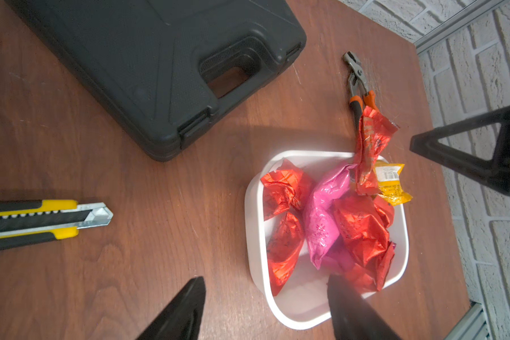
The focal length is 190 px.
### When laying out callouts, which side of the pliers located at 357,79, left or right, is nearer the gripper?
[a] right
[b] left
[b]

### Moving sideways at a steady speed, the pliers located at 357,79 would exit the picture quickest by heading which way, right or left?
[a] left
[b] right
[b]

